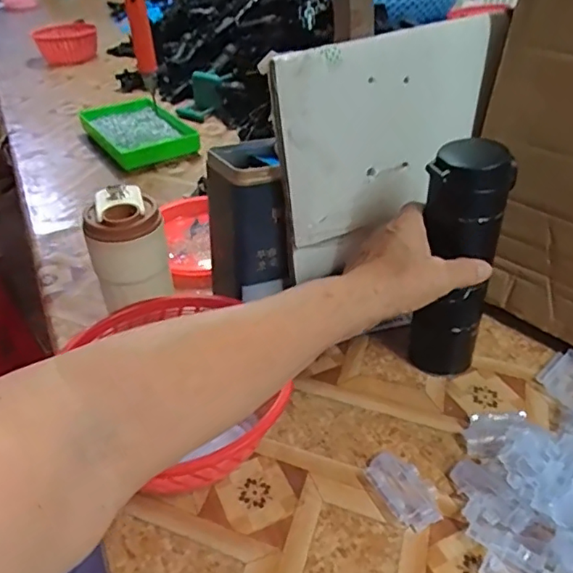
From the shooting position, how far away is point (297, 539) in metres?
0.430

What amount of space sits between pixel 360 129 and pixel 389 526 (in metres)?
0.341

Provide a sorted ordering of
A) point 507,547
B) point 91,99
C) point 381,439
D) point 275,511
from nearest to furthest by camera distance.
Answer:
1. point 507,547
2. point 275,511
3. point 381,439
4. point 91,99

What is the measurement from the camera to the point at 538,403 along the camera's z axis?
52.5cm

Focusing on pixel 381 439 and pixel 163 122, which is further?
pixel 163 122

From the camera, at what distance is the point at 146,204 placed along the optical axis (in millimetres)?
553

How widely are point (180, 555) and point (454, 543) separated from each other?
8.16 inches

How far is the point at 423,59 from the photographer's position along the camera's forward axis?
51.2 centimetres

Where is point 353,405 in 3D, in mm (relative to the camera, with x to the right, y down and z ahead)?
(64, 114, 536)

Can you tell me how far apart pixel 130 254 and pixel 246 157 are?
0.163 meters

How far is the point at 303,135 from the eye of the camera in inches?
19.18

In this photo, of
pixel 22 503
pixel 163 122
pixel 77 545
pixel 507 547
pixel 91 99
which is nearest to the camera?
pixel 22 503

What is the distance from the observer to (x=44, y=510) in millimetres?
246

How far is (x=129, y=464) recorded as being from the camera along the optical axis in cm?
29.9

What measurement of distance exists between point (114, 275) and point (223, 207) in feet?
0.424

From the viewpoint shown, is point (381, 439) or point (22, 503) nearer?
point (22, 503)

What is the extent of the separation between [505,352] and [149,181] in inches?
25.34

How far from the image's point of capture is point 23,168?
100.9 centimetres

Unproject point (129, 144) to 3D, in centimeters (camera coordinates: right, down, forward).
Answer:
(-29.3, -26.4, 104.1)

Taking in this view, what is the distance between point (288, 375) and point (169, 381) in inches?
3.92

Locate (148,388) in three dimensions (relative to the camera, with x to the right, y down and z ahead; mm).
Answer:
(-75, 55, 302)

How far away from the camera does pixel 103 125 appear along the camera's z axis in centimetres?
110.6
